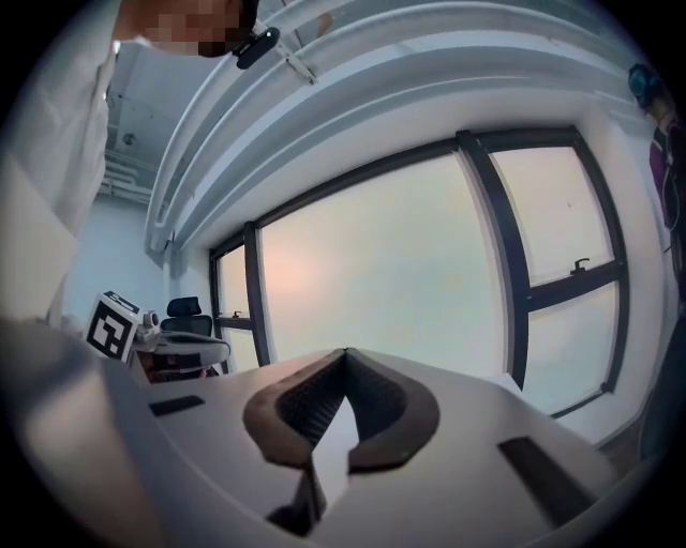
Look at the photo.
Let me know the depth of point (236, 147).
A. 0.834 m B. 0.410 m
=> A
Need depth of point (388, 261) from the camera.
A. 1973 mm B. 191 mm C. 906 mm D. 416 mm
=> C
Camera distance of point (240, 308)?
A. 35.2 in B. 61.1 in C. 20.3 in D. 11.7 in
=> B
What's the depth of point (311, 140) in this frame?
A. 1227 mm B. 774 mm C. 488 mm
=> B
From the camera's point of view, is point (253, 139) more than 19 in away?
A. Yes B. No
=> A
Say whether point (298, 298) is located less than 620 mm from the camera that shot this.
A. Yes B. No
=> B
